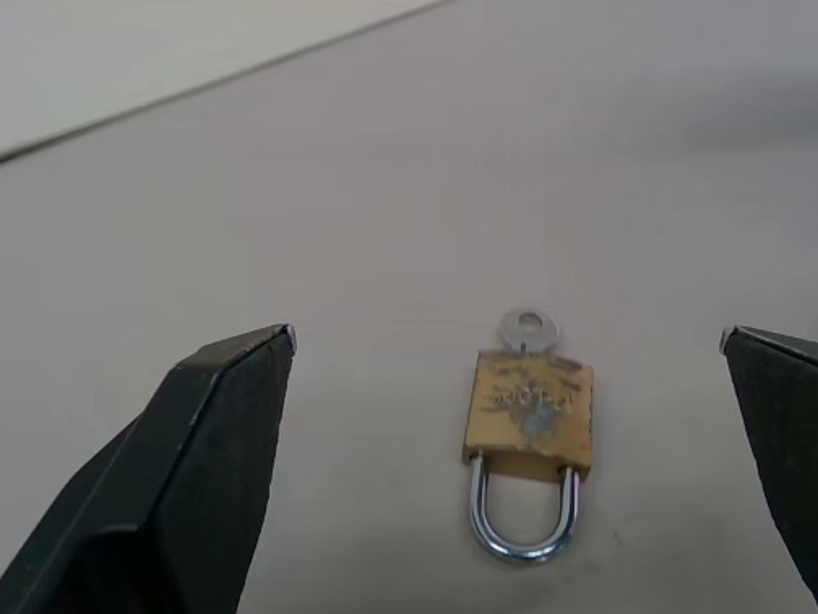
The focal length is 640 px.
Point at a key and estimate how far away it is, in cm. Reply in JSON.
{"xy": [523, 332], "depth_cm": 14.4}
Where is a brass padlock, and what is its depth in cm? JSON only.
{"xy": [531, 416], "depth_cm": 12.2}
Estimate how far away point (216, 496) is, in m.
0.07
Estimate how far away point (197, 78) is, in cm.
21.7
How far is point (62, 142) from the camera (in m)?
0.19
